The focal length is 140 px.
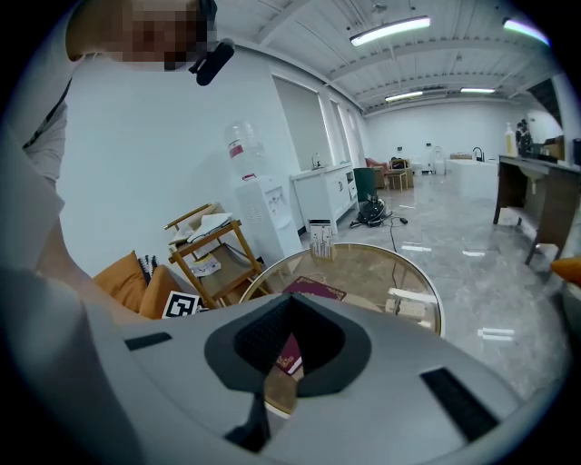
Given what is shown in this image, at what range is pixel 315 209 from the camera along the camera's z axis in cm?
170.2

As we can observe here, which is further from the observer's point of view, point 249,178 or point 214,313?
point 249,178

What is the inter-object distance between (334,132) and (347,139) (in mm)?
662

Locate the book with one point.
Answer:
(313, 291)

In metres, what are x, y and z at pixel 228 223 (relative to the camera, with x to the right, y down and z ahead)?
(-0.256, -0.011, 0.512)

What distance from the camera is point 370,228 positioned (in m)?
1.539

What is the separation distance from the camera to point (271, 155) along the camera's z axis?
1497mm

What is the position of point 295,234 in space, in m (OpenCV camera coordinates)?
(0.023, 0.074, 1.242)

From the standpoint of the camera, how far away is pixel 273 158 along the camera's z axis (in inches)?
59.63

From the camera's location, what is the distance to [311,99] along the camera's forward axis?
7.568 feet

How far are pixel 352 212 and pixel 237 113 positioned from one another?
211.5 centimetres

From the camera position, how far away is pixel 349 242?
4.658 feet

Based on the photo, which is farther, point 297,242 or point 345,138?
point 345,138

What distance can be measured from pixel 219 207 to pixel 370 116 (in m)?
6.132

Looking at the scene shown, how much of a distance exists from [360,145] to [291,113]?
3.039 metres

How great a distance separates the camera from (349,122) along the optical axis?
3394 millimetres

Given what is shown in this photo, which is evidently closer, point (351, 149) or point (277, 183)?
point (277, 183)

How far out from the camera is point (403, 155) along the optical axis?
3.819 m
